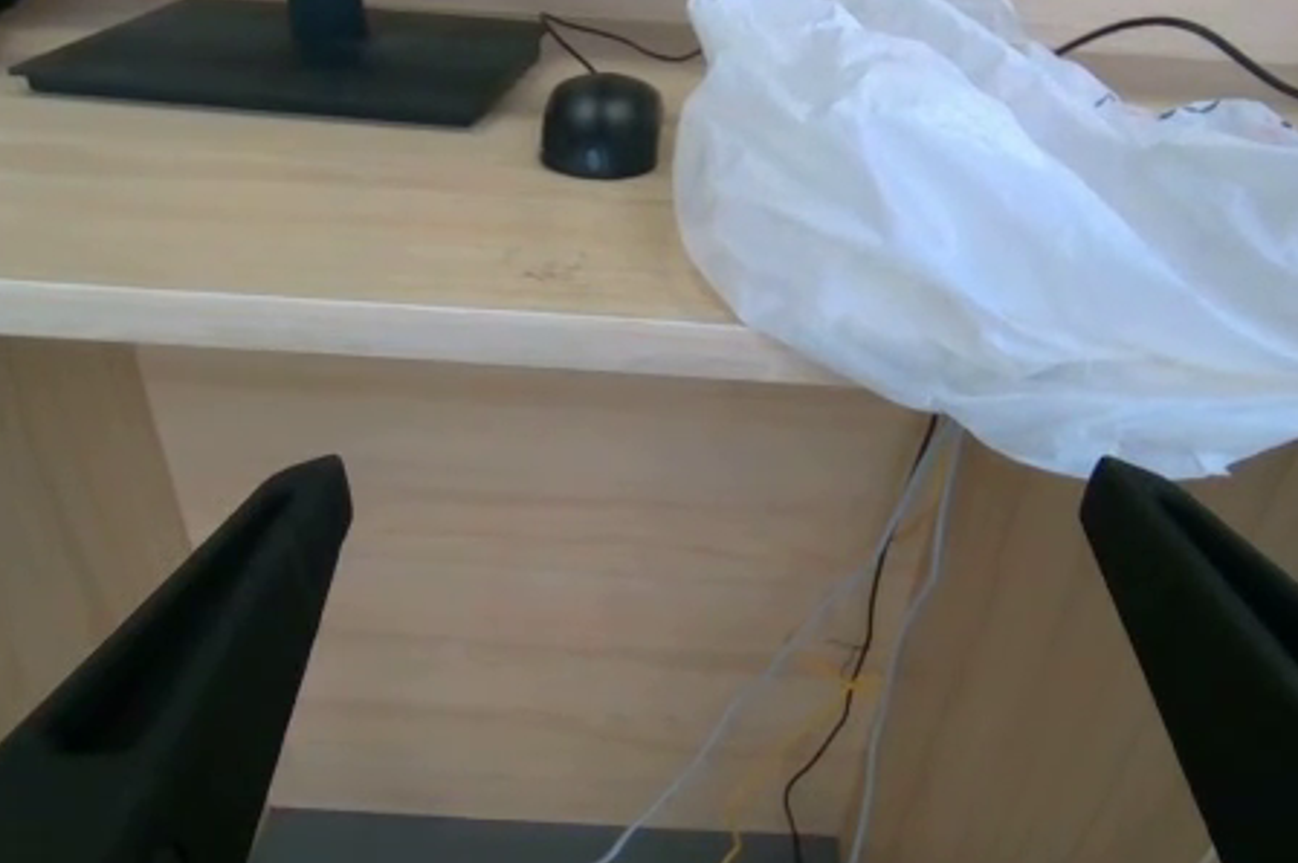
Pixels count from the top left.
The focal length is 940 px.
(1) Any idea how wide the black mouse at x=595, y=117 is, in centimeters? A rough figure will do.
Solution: That'd be about 5 cm.
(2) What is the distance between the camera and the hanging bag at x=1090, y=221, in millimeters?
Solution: About 221 mm.
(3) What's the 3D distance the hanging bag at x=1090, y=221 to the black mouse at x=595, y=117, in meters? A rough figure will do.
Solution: I'd say 0.24 m.
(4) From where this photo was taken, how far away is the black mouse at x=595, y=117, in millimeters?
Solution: It's roughly 393 mm from the lens.
